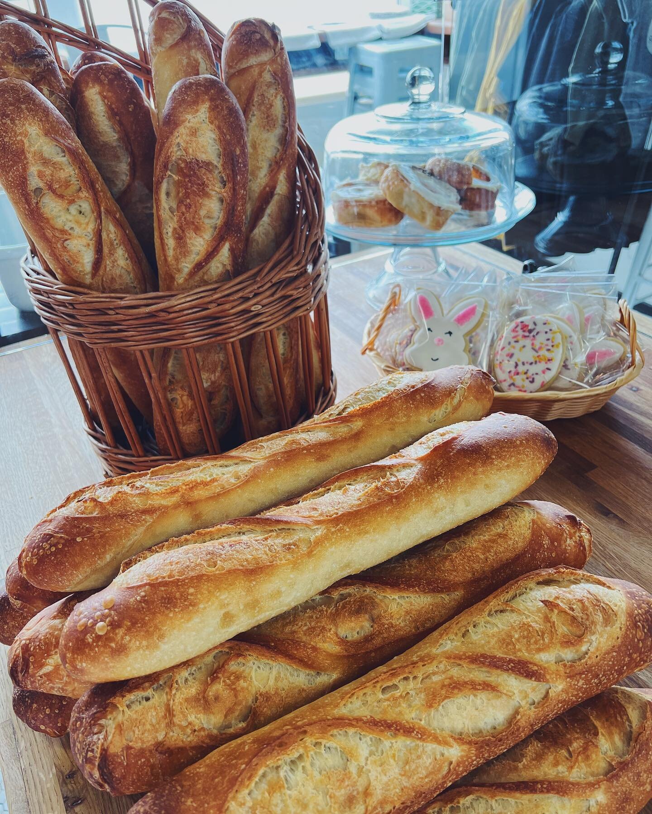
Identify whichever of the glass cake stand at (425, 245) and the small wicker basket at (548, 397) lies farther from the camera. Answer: the glass cake stand
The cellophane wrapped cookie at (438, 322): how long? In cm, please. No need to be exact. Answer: 17 cm
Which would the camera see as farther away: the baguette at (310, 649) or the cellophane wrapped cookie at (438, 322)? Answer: the cellophane wrapped cookie
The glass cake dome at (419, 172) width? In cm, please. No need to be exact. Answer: 27 cm
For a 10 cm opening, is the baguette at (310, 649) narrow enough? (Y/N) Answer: Y
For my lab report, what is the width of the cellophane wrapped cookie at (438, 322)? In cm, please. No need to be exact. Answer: 11 cm
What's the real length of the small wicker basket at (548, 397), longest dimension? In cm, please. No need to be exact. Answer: 29 cm
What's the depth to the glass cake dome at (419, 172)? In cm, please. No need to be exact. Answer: 115 cm
